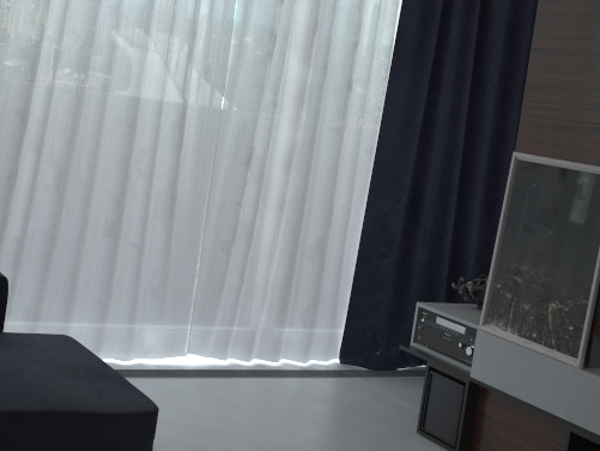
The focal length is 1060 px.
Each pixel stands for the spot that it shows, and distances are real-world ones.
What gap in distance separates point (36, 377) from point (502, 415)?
1854 millimetres

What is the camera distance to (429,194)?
5545 millimetres

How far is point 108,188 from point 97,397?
1.53 metres

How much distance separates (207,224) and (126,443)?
1803mm

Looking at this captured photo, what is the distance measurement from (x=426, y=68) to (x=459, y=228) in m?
0.90

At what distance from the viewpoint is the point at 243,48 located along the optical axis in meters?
4.82

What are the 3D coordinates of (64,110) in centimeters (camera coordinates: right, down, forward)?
(-100, -48, 442)

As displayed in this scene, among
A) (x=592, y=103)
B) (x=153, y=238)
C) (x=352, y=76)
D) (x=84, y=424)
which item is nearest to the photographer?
(x=84, y=424)

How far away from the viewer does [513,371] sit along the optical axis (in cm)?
411

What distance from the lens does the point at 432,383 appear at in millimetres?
4476

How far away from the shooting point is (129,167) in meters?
4.59

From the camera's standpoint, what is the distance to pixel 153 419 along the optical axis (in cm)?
327

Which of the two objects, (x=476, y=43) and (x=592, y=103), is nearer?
(x=592, y=103)

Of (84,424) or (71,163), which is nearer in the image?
(84,424)

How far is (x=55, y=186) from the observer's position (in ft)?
14.6

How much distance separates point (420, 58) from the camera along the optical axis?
537 centimetres

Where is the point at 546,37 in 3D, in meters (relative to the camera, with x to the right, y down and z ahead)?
(0.94, -0.72, 4.11)

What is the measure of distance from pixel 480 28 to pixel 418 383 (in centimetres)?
185

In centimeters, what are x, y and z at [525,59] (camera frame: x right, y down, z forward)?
(119, -89, 571)

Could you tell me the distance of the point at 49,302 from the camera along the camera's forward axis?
4560 mm

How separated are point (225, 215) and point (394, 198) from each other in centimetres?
95

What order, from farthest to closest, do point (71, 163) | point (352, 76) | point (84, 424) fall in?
1. point (352, 76)
2. point (71, 163)
3. point (84, 424)

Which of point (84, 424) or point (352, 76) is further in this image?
point (352, 76)
